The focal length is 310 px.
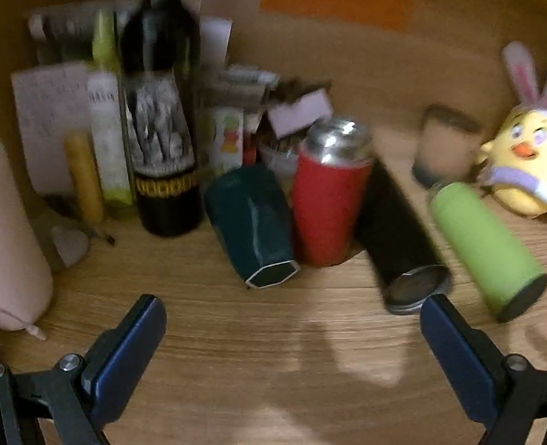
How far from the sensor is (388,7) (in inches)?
12.53

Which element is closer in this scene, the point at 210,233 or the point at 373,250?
the point at 373,250

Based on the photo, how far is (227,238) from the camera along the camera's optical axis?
0.810 feet

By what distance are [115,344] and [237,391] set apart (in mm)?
131

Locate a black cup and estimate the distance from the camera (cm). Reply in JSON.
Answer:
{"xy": [399, 247], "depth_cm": 23.0}

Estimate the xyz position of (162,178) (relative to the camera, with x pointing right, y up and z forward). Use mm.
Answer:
(-97, 38, 254)

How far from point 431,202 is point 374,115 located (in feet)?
0.552

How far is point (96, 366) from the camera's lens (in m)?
0.067

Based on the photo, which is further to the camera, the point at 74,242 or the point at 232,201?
the point at 74,242

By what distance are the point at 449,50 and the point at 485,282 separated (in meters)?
0.341

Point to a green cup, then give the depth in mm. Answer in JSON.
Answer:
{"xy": [488, 247], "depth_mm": 238}

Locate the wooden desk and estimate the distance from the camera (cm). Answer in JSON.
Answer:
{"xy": [284, 387], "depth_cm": 18.6}

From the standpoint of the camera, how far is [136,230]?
11.88 inches

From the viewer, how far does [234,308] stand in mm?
238

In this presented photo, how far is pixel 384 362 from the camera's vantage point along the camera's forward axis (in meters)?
0.202

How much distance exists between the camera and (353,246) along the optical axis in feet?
1.006

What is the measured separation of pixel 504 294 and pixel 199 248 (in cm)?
28.8

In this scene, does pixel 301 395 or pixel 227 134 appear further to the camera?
pixel 227 134

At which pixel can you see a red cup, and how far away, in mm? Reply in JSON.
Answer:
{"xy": [329, 197], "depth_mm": 233}

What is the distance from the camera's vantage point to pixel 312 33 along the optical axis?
1.144ft

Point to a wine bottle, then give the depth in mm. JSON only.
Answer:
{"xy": [162, 87], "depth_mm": 207}

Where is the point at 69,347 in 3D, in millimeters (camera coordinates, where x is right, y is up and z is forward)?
(-161, -98, 185)

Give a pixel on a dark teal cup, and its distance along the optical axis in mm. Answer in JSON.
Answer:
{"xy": [254, 232], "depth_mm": 234}
